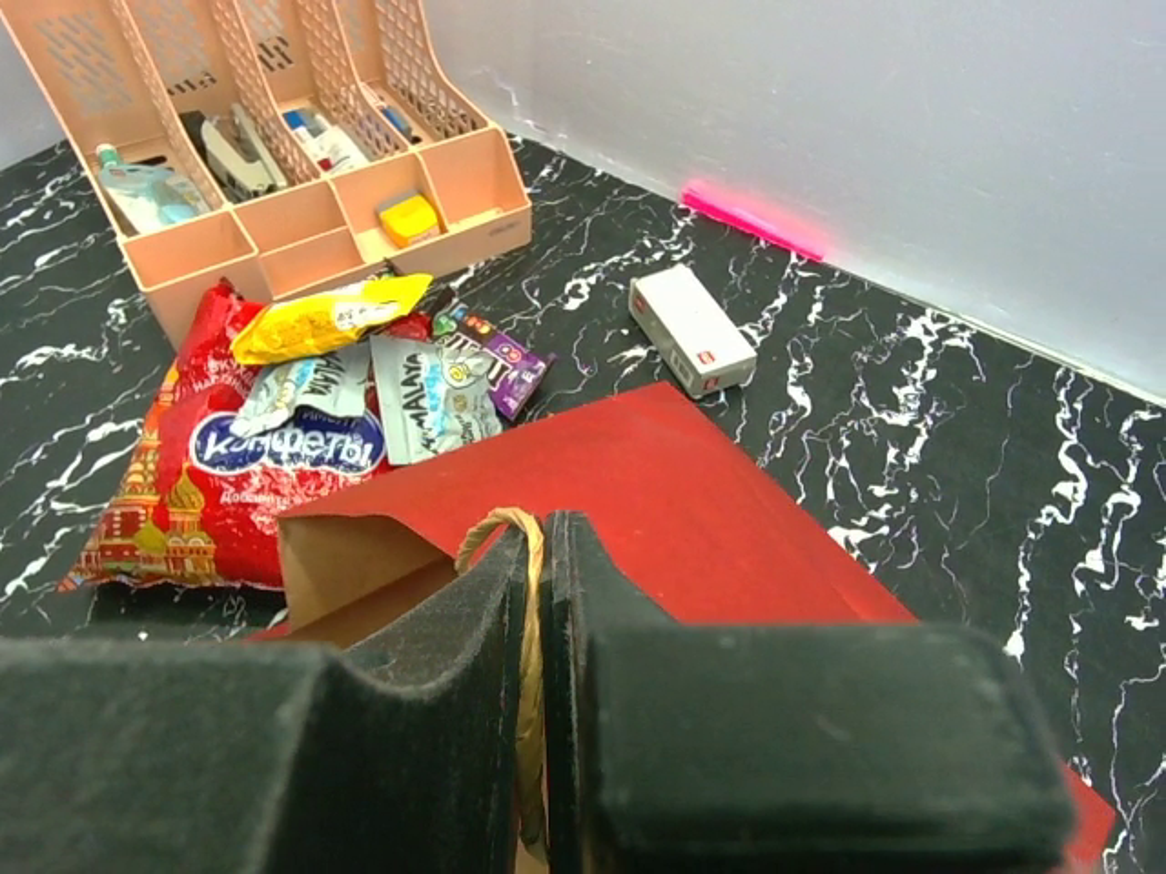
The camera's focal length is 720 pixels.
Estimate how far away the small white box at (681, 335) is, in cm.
60.3
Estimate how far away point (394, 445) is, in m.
0.473
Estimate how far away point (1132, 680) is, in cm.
46.5
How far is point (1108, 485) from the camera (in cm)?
55.7
